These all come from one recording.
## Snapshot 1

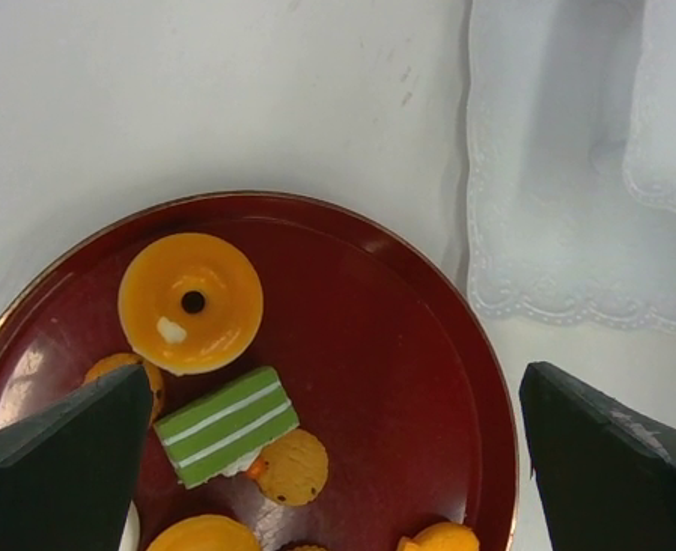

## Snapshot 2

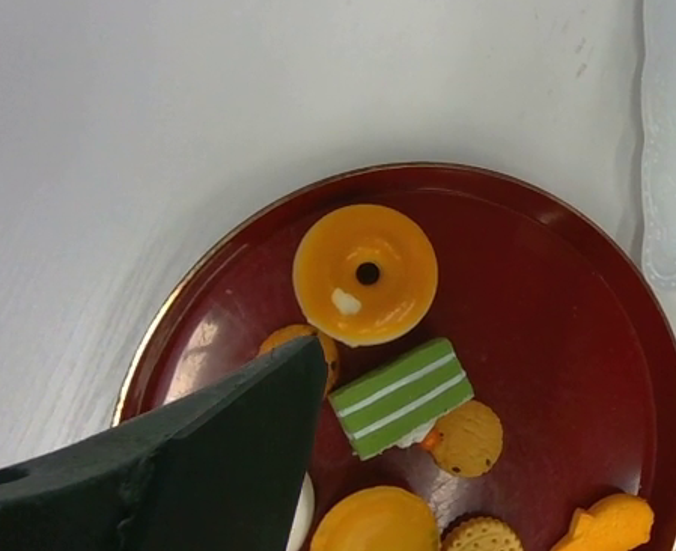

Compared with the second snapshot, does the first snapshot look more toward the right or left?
right
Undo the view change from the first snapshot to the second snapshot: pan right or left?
right
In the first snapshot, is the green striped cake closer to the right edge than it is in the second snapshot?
no
